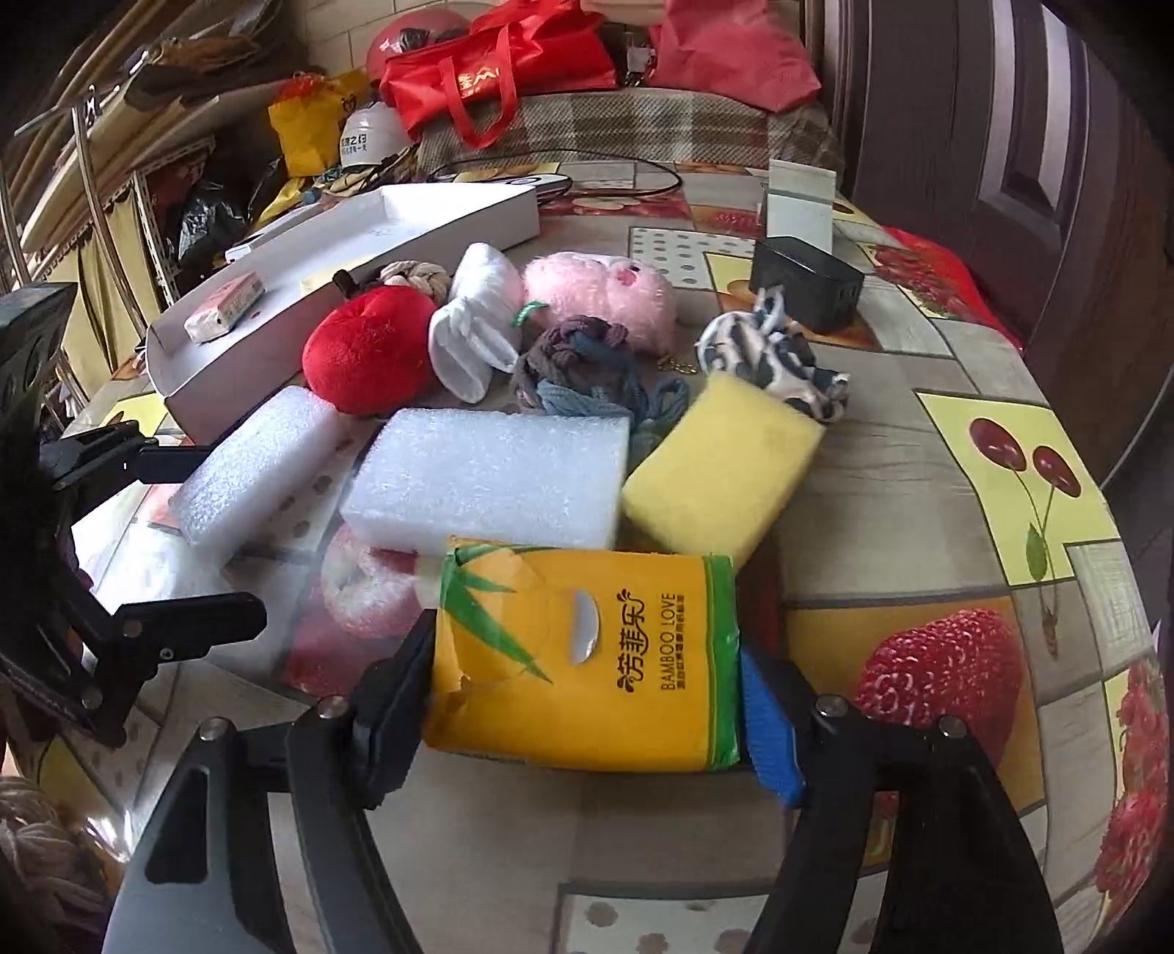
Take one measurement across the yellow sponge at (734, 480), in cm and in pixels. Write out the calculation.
Real size ≈ 3.8 cm
Edge pixels: (667, 436), (780, 511)
Size in the image = sqrt((780 - 667)^2 + (511 - 436)^2) = 136 px
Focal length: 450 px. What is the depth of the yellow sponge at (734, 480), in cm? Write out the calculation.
Distance from the camera = focal length * real size / size in the image = 450 * 3.8 / 136 = 12.6 cm
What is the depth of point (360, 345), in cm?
16.0
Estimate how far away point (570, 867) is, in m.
0.082
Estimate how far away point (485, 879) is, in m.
0.079
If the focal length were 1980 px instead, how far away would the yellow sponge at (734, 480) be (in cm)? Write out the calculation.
Distance from the camera = focal length * real size / size in the image = 1980 * 3.8 / 136 = 55.3 cm
